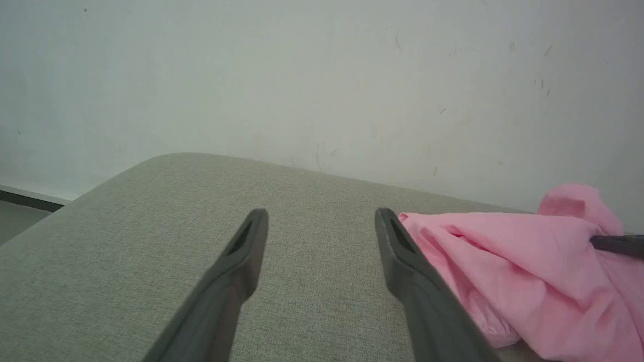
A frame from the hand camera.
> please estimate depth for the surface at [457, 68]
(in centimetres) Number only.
49
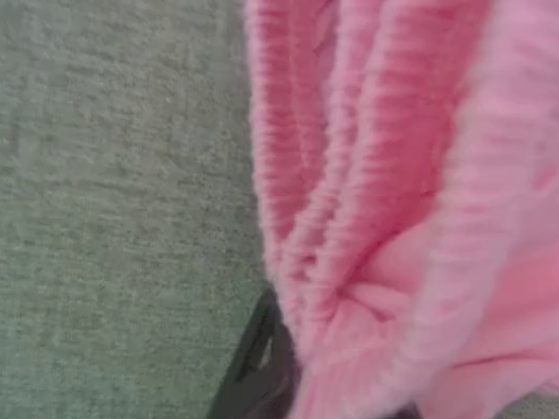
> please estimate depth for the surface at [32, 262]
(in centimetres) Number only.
10
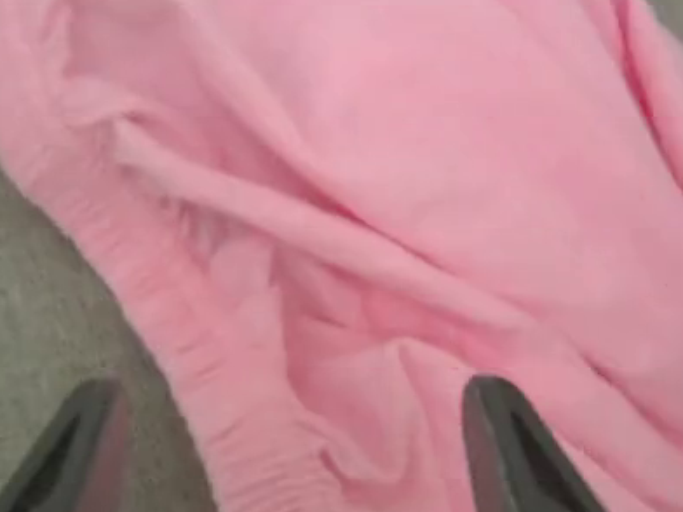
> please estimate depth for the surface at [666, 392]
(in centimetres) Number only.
18
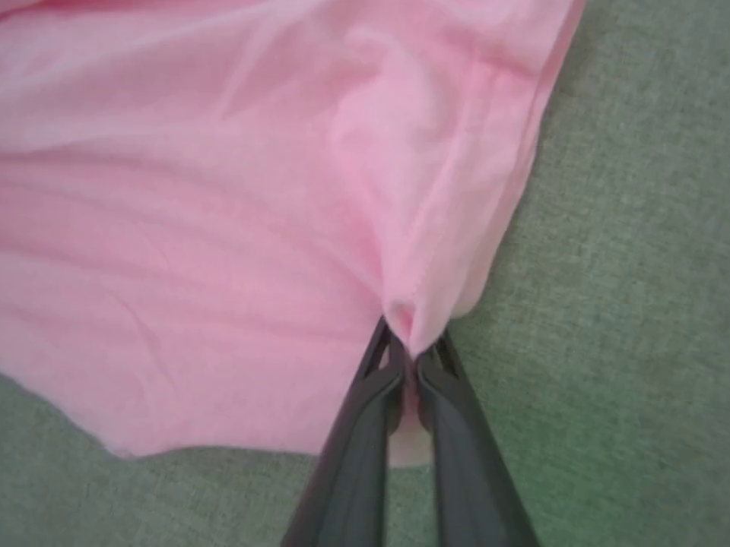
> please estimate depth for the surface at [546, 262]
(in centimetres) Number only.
10
